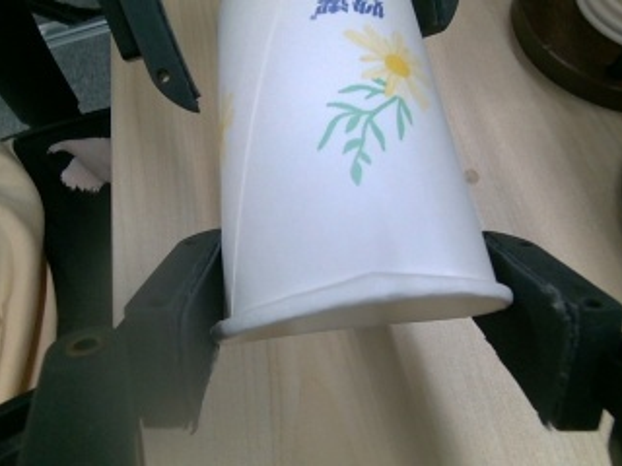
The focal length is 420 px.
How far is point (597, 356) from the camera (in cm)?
6.4
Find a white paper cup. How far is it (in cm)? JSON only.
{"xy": [356, 249], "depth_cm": 5.8}
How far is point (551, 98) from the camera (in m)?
0.176
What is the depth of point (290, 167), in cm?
6.3
